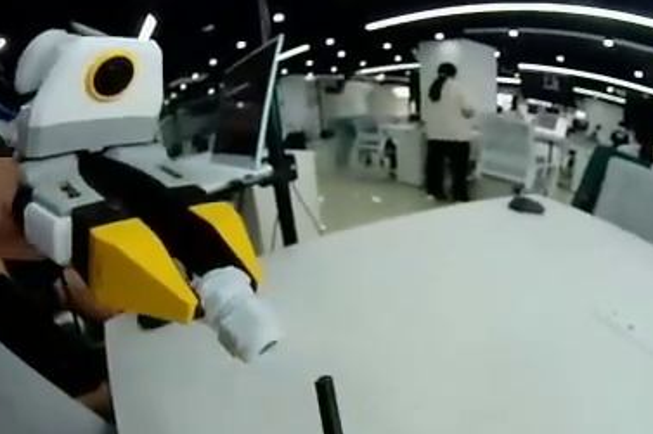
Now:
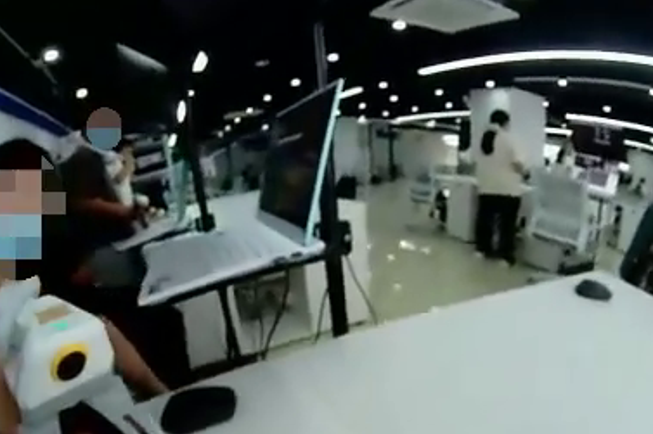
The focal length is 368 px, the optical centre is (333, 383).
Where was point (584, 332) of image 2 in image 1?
[515, 235]
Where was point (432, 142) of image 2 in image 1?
[381, 95]
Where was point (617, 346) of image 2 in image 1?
[547, 245]
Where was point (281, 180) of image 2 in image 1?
[230, 129]
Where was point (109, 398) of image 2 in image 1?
moved
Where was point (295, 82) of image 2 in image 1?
[241, 44]
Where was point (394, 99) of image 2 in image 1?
[341, 54]
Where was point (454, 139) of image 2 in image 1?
[404, 91]
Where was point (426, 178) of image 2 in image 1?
[375, 129]
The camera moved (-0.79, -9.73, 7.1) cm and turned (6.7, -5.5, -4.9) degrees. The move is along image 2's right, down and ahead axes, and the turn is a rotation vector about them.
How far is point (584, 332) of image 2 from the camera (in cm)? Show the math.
Match in image 1: (515, 235)
Lens distortion: too large to triangulate
Depth ~ 54.4 cm
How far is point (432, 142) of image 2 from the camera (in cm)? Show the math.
Match in image 1: (381, 95)
Lens distortion: too large to triangulate
Depth ~ 450.3 cm
